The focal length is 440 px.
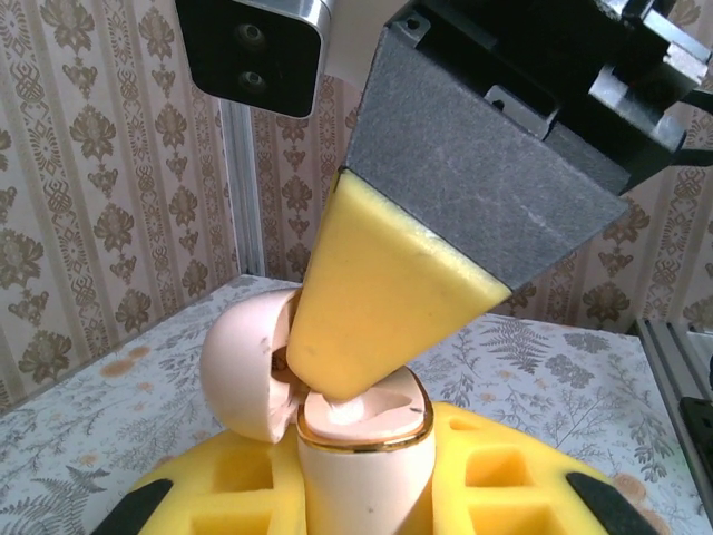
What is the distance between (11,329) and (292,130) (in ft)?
1.737

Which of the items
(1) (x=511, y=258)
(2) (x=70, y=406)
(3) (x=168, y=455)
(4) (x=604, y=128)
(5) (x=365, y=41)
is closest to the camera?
(1) (x=511, y=258)

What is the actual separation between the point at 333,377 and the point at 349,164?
37 mm

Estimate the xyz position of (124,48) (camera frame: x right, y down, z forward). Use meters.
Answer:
(-0.339, -0.315, 0.617)

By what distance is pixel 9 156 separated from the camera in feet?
1.648

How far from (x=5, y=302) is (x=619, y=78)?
647 mm

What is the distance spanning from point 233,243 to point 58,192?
373 millimetres

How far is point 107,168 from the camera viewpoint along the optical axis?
24.29 inches

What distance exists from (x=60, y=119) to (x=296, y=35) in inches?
22.74

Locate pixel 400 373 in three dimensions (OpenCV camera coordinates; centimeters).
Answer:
(0.8, 2.0, 8.2)

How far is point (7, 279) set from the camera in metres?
0.515

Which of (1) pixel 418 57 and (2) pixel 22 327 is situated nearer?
(1) pixel 418 57

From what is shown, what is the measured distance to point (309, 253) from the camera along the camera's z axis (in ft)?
2.922

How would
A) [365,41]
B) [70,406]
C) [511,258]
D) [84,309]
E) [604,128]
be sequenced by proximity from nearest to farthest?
1. [511,258]
2. [604,128]
3. [365,41]
4. [70,406]
5. [84,309]

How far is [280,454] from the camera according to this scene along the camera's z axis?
6.8cm

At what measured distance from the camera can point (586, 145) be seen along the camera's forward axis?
9.0 cm

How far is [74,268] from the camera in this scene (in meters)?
0.589

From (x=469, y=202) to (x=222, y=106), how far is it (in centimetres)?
84.1

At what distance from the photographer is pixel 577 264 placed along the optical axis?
27.36 inches

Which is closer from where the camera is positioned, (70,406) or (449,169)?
(449,169)

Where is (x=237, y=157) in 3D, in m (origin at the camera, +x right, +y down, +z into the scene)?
(-0.240, -0.216, 0.848)

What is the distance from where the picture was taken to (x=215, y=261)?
85.9 cm
